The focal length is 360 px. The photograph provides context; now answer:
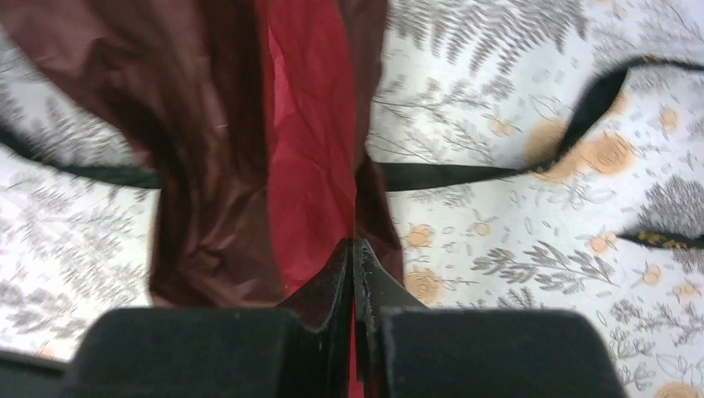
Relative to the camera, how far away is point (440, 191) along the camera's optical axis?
0.875ft

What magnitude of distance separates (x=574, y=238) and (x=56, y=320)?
15.77 inches

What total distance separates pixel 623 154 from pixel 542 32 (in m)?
0.109

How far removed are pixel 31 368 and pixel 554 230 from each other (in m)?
0.414

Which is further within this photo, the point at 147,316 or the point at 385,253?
the point at 385,253

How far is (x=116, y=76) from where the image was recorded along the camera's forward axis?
234 mm

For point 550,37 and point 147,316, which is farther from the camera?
point 550,37

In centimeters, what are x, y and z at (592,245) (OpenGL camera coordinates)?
(17.9, -3.2, -26.8)

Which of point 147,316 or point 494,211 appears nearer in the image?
point 147,316

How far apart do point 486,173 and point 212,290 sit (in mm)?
213

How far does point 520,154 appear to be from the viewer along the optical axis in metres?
0.265

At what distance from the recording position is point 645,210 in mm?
267

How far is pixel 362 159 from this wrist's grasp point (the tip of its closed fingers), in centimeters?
11.4

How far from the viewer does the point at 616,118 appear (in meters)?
0.263

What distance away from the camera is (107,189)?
0.268 meters

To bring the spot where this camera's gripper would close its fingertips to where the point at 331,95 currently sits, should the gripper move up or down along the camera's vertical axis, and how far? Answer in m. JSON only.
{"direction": "up", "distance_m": 0.078}

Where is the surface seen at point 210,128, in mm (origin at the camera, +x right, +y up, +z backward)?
(-98, 51, -243)

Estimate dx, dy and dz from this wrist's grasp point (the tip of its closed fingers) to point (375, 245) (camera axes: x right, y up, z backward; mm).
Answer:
(15, -11, -104)

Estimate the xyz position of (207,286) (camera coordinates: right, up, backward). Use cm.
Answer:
(-10.2, -5.8, -24.7)

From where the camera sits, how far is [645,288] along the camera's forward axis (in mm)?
270

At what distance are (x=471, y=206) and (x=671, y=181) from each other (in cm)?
15.1

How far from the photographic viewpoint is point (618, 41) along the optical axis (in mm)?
260

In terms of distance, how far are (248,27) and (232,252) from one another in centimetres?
15.2

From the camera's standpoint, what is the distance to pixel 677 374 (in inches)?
10.75

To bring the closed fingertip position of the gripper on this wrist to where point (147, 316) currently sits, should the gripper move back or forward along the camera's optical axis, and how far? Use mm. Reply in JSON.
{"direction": "back", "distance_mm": 115}
